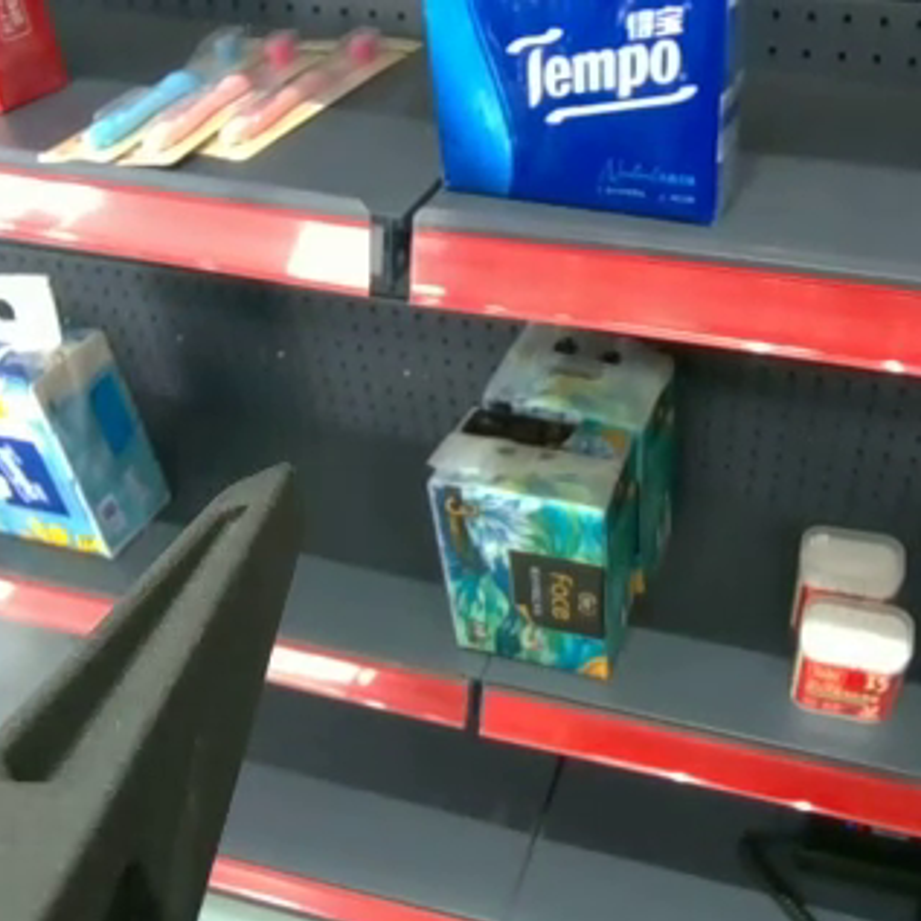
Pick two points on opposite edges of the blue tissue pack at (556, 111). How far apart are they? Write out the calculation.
Actual span ≈ 15.7 cm
Edges: (437, 111), (736, 111)
Span in pixels = 736 − 437 = 299 px
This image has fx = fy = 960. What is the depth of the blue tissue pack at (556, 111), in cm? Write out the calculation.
Depth = focal length × actual span / span in pixels = 960 × 15.7 / 299 = 50.4 cm
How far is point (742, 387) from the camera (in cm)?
83.5
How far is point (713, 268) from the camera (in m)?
0.471
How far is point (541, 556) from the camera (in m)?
0.680
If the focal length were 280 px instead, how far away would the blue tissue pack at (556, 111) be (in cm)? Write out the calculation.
Depth = focal length × actual span / span in pixels = 280 × 15.7 / 299 = 14.7 cm
